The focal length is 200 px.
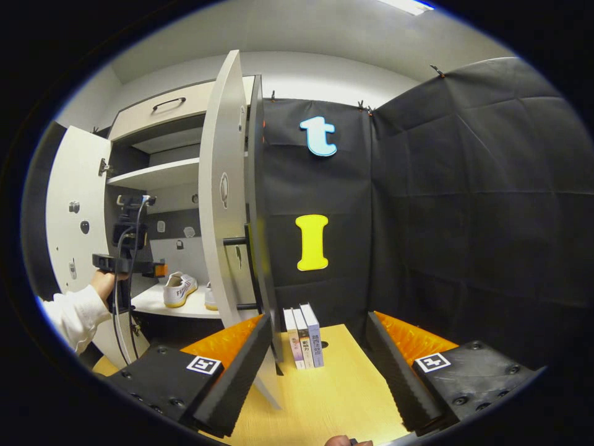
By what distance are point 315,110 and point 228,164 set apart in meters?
0.99

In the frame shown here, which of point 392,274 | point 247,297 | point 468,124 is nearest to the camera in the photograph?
point 247,297

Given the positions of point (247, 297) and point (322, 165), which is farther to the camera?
point (322, 165)

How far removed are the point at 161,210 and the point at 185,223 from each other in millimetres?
134

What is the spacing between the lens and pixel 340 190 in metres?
1.02

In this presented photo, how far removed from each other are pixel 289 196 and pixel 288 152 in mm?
266

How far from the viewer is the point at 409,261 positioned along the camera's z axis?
782 mm

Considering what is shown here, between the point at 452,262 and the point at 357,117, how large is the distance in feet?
3.46

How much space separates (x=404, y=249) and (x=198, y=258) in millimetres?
901

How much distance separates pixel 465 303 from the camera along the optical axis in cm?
46.0

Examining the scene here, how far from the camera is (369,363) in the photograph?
0.52 metres

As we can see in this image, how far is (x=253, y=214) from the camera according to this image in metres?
0.44

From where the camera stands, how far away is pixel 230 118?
10.18 inches

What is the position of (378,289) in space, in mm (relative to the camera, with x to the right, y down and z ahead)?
(452, 424, 988)

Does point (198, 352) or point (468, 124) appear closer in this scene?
point (198, 352)

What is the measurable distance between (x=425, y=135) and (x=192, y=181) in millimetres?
967

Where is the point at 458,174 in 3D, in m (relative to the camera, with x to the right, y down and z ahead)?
(0.561, -0.201, 0.513)

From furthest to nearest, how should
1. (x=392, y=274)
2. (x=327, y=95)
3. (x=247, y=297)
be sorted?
1. (x=327, y=95)
2. (x=392, y=274)
3. (x=247, y=297)

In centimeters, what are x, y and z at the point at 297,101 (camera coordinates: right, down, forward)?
(-2.0, -80.7, 97.2)

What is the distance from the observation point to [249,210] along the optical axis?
44.0 centimetres

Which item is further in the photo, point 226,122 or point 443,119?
point 443,119

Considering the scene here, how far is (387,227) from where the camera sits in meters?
0.94

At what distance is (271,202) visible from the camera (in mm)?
960
